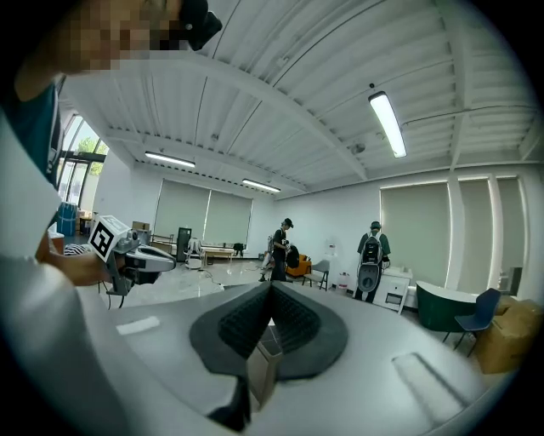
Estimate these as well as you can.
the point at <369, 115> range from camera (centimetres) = 122
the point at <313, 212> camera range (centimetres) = 418
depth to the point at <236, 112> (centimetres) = 157
